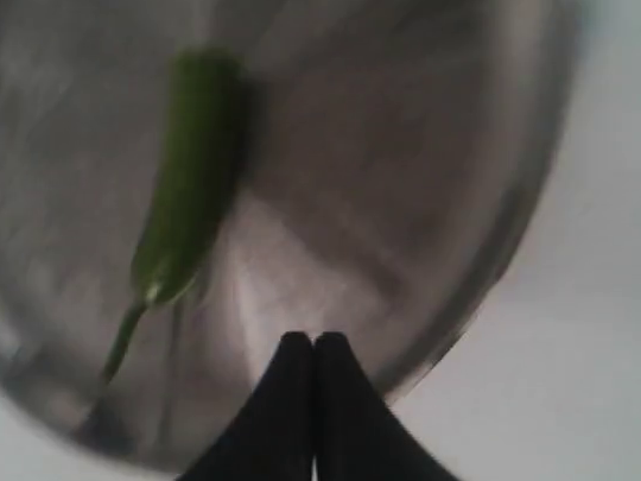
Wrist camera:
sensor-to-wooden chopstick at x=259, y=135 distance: not in view
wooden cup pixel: not visible
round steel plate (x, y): x=404, y=139
